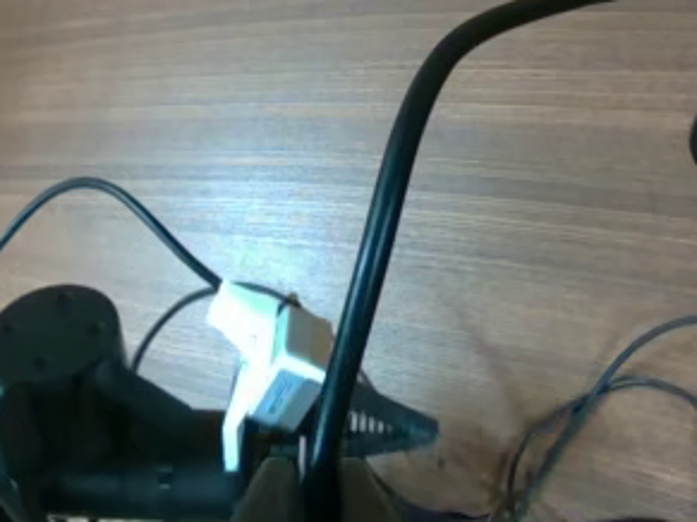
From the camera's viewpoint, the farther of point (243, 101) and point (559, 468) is point (243, 101).
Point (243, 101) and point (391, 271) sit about 20 centimetres from each other.
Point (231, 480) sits 37 centimetres from the camera.
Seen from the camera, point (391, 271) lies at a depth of 52 centimetres.
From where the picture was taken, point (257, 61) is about 62 centimetres away.
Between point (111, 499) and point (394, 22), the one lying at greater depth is point (394, 22).
